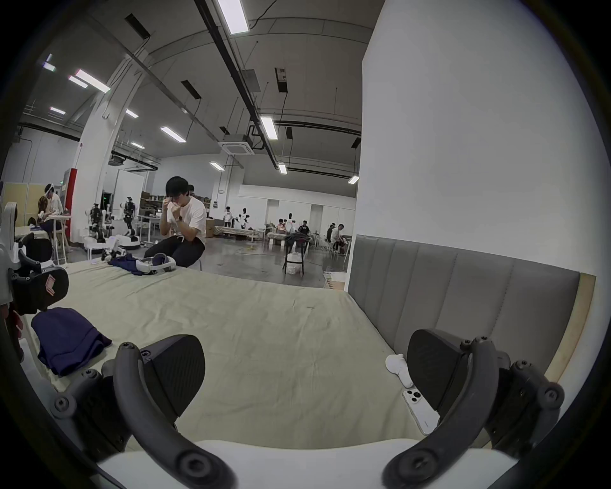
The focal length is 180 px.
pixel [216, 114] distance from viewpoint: 5.4 m
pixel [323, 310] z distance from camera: 0.8 m
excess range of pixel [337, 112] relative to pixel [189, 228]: 3.7 m
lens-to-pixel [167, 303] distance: 0.6 m
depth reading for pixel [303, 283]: 3.0 m
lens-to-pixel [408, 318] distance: 0.5 m
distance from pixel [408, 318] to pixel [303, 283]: 2.5 m
